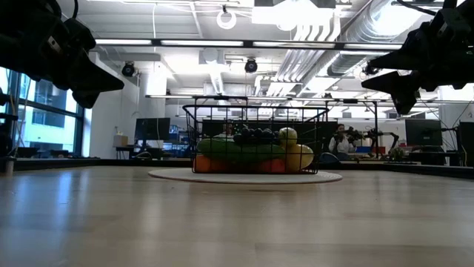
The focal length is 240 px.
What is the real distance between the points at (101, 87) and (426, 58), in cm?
49.8
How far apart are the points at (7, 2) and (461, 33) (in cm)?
64.0
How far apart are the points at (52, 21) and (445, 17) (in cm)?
52.2
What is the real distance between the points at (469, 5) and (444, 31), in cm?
11.8
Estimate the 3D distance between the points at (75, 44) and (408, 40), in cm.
58.0
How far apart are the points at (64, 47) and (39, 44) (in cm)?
7.9
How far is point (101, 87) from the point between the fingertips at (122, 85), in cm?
3.1
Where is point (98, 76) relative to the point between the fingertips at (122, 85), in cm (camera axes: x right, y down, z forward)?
-3.0, -1.1, -1.8
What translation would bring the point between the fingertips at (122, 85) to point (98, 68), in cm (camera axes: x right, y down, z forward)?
-3.1, -2.4, -1.6
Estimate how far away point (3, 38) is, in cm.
36.4
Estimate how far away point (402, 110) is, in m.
0.45
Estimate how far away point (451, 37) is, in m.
0.31
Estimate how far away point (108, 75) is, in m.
0.40
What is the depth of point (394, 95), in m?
0.42
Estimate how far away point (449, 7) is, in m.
0.33
